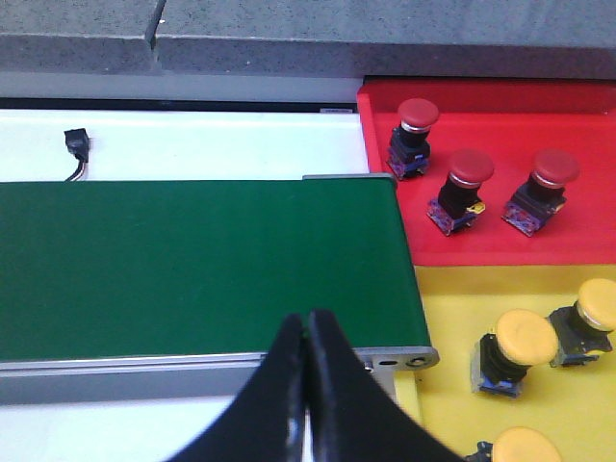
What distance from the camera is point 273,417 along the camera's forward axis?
0.232ft

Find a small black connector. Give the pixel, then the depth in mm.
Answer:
(78,143), 487 mm

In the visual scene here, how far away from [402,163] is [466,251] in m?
0.105

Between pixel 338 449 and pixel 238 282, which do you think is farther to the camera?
pixel 238 282

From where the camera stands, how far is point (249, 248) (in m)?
0.346

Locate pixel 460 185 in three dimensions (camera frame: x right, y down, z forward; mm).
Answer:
(130, -29, 397)

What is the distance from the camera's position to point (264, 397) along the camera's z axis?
7.7 cm

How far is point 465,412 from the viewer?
0.342 meters

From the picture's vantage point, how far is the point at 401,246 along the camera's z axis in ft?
1.153

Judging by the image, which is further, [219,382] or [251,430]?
[219,382]

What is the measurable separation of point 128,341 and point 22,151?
30.7 cm

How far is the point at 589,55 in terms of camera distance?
19.47 inches

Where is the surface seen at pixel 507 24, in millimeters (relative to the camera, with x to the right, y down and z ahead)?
(215, -208, 508)

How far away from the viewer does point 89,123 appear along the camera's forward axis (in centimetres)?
52.7

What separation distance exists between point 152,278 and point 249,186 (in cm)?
10.6

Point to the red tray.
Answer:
(500, 125)

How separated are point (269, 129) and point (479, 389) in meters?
0.339

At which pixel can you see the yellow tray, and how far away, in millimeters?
(452, 308), 395 millimeters

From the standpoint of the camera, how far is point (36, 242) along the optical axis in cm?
34.1

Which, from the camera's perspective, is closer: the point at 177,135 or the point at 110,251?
the point at 110,251
